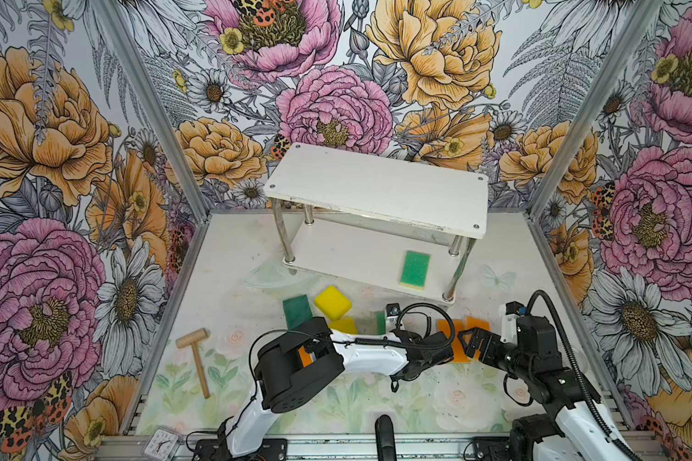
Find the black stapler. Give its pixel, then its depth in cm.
(384, 426), 76.4 cm
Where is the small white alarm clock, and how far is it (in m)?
(163, 444), 0.754 m
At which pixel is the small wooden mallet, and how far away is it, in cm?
(184, 340), 91.0 cm
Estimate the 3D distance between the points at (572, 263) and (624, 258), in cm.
20.7
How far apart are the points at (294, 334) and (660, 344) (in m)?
0.810
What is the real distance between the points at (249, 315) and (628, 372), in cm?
98.6
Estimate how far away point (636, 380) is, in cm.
83.4
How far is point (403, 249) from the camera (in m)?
1.052
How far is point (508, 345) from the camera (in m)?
0.722
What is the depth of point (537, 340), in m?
0.617
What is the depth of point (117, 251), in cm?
83.8
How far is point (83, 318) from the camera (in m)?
0.726
